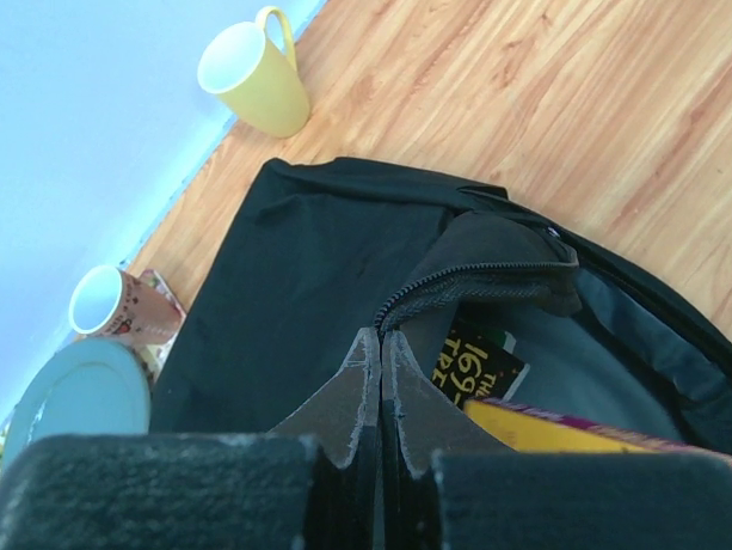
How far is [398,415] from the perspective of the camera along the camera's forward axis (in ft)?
0.281

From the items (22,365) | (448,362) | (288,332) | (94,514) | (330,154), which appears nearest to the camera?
(94,514)

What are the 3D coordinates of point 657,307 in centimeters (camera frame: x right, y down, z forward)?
(17.6, 2.0, 30.3)

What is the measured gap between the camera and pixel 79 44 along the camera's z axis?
0.508 meters

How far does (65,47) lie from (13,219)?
0.607 ft

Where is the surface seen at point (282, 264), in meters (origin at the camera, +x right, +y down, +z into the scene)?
(-0.067, -0.008, 0.422)

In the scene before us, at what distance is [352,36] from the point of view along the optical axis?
596mm

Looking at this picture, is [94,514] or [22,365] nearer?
[94,514]

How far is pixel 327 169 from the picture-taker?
442 mm

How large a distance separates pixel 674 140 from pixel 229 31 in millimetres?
419

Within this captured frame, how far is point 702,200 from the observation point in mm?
367

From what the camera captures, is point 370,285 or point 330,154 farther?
point 330,154

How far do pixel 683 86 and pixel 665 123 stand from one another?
0.035m

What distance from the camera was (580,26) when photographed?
1.518 feet

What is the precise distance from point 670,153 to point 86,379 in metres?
0.609

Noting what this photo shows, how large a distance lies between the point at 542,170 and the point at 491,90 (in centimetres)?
10.4

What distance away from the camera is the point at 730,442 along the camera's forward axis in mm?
266

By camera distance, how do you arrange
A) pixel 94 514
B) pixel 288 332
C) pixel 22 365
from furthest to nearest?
pixel 22 365 → pixel 288 332 → pixel 94 514

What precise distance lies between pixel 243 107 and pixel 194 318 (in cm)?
22.2

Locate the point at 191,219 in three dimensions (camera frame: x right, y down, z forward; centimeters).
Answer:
(-20.5, -6.5, 61.6)

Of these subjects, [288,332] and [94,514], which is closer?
[94,514]

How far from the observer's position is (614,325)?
0.317 metres

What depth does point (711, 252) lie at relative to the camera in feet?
1.159
